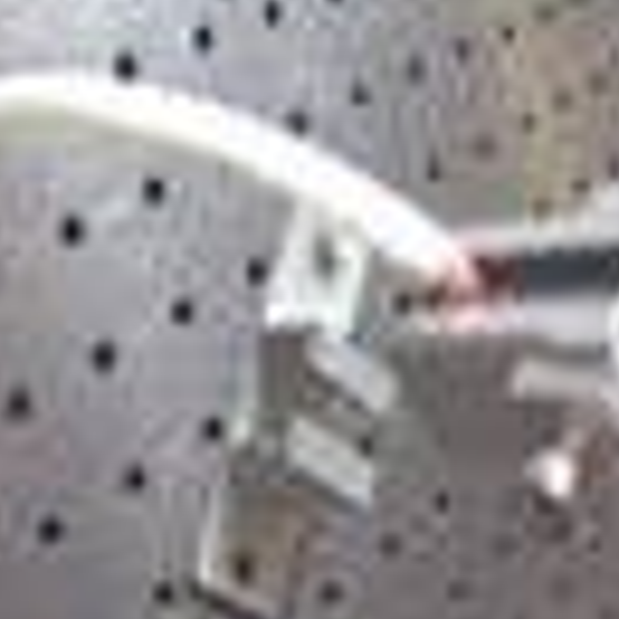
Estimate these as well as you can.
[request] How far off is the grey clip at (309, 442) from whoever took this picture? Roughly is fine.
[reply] The camera is 245 mm from the grey clip at (309, 442).
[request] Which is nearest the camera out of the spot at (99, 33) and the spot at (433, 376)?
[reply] The spot at (433, 376) is in front.
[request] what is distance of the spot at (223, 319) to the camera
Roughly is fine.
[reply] I'd say 264 mm.
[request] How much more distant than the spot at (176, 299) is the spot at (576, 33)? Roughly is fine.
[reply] By about 113 mm.
